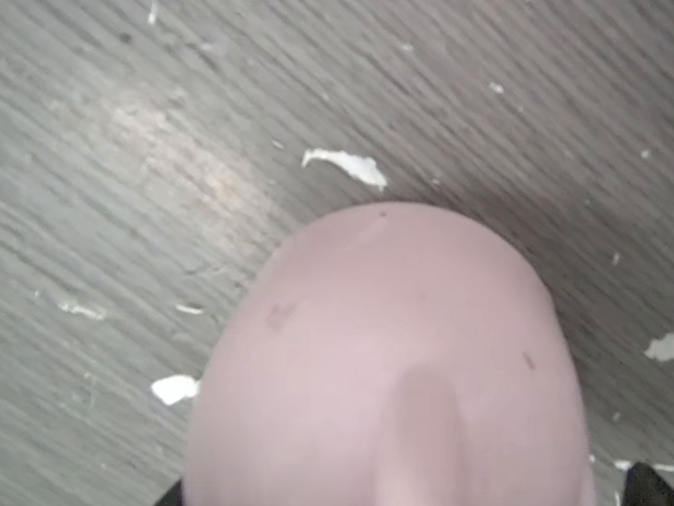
range to pixel (x=34, y=445) (centimeters): 13.3
distance camera to pixel (x=214, y=232) (centimeters): 10.5
pixel (x=150, y=37) depth value (centimeters): 9.4
depth at pixel (x=70, y=16) (centimeters): 9.5
range to pixel (x=213, y=34) (centimeters): 9.1
distance from camera to pixel (x=177, y=456) (centimeters): 12.7
pixel (x=434, y=136) depth (centimeters): 9.0
